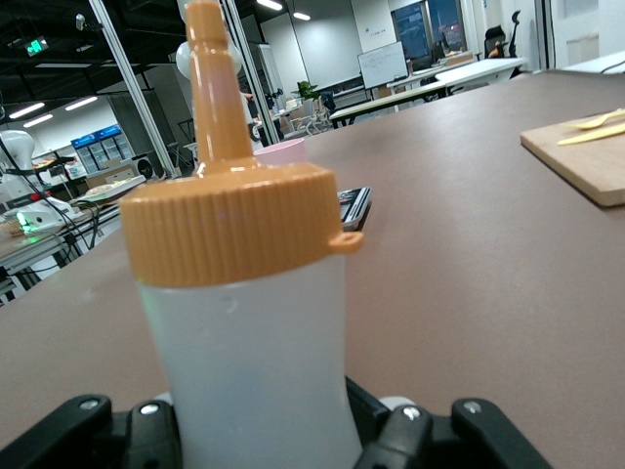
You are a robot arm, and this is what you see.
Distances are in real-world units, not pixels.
- Length of the straight line joining point 562,132 and point 354,430?
- About 63.4 centimeters
- Find the real distance, not the image one, between the bottle @ 245,362 and point 213,238.
- About 3.1 centimeters
- How far back from the lens is point 488,261?
- About 32.7 centimeters
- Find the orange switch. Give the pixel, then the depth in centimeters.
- I can't see the orange switch here.
